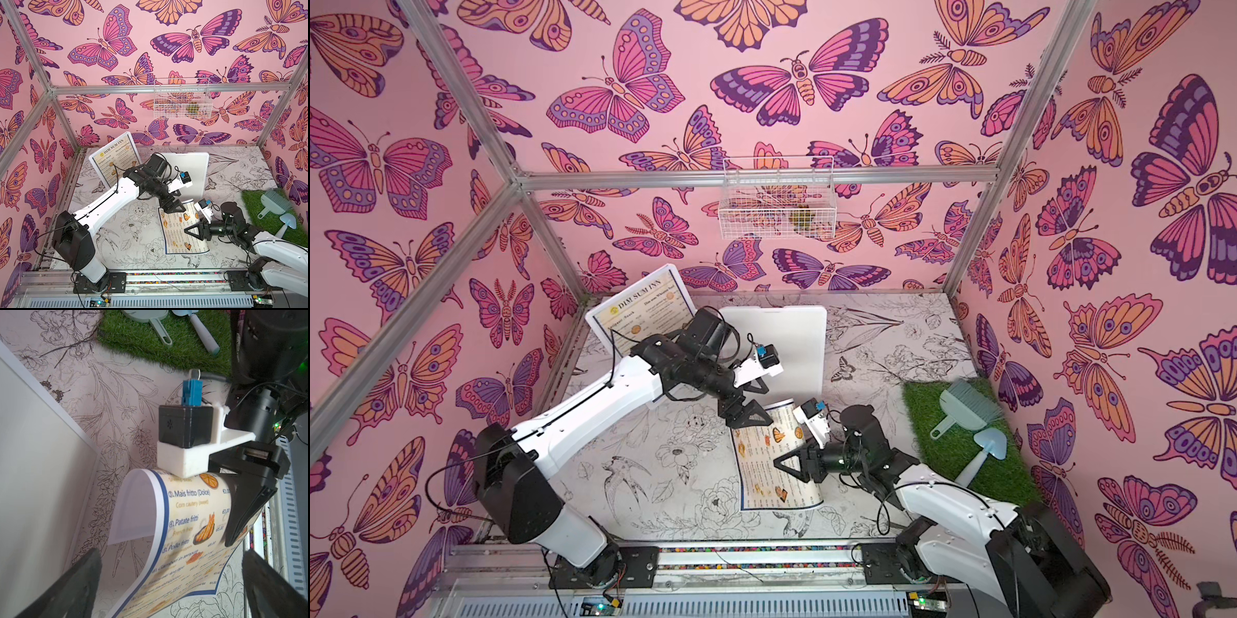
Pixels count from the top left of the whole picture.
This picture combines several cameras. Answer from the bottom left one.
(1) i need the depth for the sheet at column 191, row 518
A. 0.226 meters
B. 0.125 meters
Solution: B
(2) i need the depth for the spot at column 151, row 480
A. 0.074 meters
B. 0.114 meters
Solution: B
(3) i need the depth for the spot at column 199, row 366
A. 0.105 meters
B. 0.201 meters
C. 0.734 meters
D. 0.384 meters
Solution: D
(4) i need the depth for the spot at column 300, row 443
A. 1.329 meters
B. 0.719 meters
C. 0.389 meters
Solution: C
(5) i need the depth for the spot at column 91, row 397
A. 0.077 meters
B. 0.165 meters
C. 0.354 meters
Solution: C
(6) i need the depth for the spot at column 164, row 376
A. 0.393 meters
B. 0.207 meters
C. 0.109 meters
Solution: A
